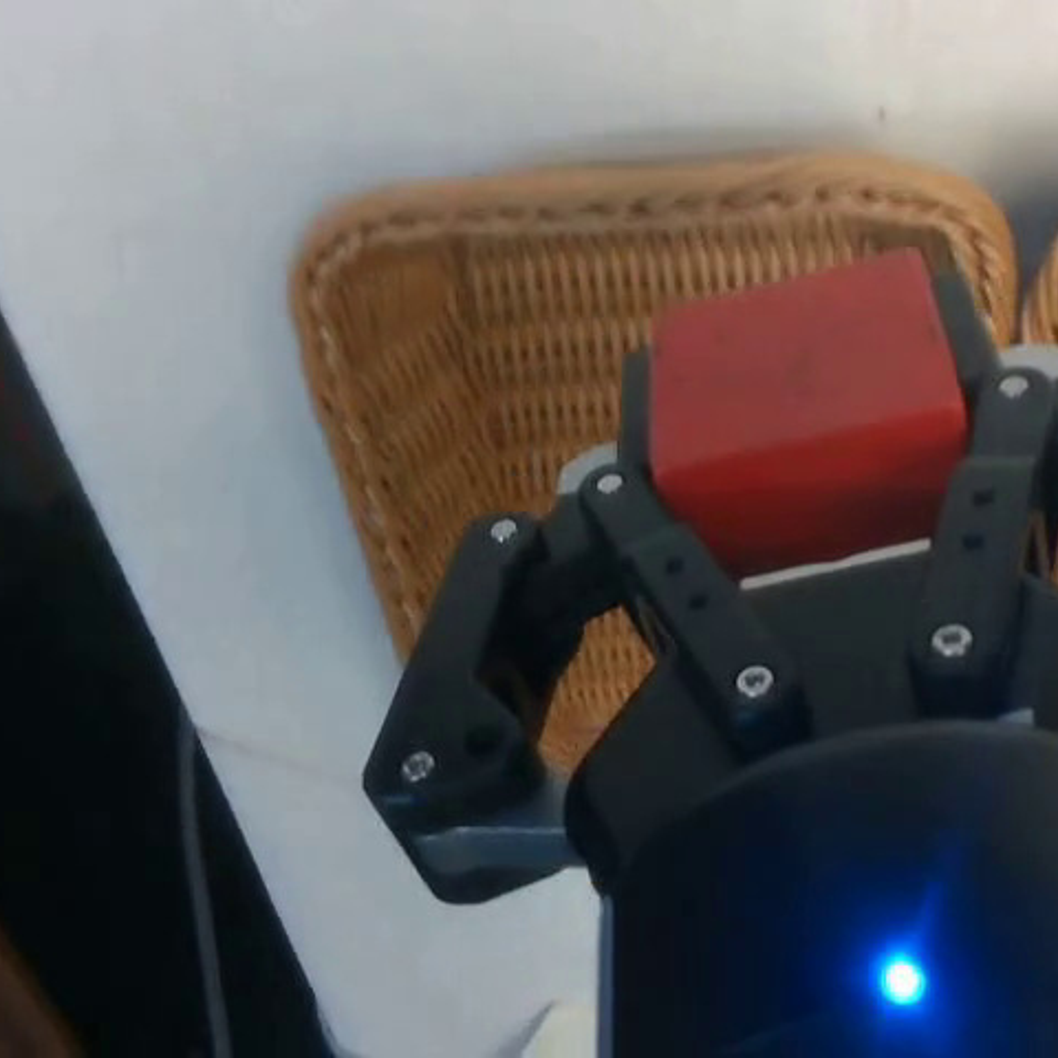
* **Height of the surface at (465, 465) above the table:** 2 cm
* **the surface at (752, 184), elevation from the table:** 6 cm
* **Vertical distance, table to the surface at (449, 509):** 3 cm
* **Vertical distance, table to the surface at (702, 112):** 0 cm
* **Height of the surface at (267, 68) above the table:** 0 cm
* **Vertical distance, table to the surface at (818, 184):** 6 cm
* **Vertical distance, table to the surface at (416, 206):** 6 cm
